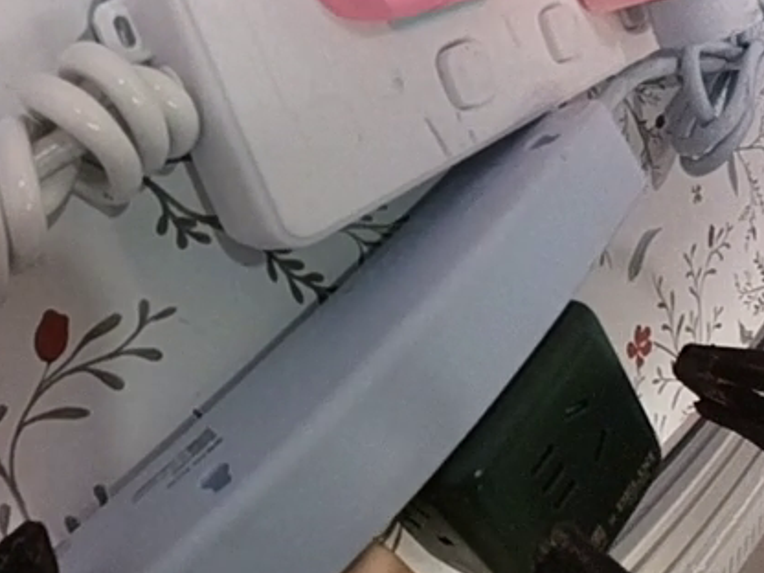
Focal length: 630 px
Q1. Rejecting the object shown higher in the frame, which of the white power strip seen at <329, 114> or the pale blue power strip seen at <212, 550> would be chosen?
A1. The pale blue power strip

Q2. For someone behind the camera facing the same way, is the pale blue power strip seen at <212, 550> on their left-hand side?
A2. Yes

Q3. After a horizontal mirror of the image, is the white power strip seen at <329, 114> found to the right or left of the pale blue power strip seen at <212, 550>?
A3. Left

